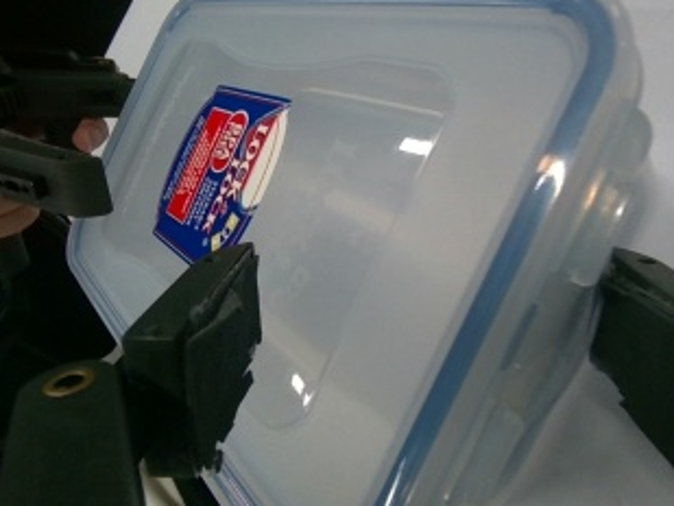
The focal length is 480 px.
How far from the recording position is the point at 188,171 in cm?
15.2

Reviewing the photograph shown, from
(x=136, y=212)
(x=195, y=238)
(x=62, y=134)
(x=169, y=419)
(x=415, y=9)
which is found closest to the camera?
(x=169, y=419)

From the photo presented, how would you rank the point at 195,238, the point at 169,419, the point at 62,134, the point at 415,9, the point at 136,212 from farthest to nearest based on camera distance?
the point at 62,134, the point at 136,212, the point at 195,238, the point at 415,9, the point at 169,419

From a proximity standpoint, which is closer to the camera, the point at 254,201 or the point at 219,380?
the point at 219,380

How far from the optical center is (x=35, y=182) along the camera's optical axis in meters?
0.169

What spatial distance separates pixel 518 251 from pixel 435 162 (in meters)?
0.026

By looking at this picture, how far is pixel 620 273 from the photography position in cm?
8.3

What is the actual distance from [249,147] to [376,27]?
46 millimetres

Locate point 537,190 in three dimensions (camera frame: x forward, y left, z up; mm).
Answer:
(75, -33, 10)

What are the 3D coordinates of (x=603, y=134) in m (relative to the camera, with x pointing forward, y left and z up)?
(0.073, -0.043, 0.019)

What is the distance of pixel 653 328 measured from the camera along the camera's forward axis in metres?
0.072

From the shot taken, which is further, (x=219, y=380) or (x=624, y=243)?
(x=624, y=243)

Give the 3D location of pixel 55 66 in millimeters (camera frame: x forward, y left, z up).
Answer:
(241, 135, 90)

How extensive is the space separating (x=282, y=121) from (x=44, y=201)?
0.103 m

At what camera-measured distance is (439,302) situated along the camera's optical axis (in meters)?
0.084

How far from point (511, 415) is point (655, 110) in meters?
0.103

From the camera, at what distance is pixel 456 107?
0.091 metres

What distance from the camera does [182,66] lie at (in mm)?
177

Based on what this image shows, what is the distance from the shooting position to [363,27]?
114 millimetres

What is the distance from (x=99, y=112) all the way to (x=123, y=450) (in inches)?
8.66

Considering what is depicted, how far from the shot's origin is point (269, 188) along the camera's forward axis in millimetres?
122

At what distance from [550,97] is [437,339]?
4.7cm

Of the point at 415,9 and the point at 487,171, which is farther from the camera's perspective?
the point at 415,9
